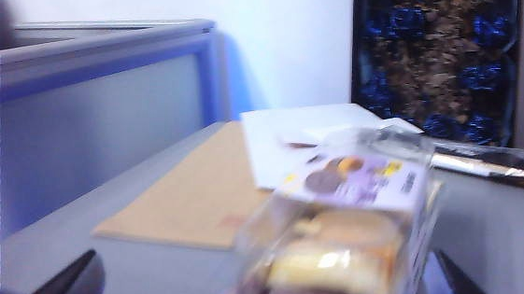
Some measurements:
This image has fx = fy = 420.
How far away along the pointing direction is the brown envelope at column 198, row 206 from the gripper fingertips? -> Something like 0.146 metres.
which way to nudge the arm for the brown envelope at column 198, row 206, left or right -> Left, no doubt.
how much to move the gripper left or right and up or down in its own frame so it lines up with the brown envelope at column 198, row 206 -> Move the gripper 0.068 metres left and 0.145 metres down.
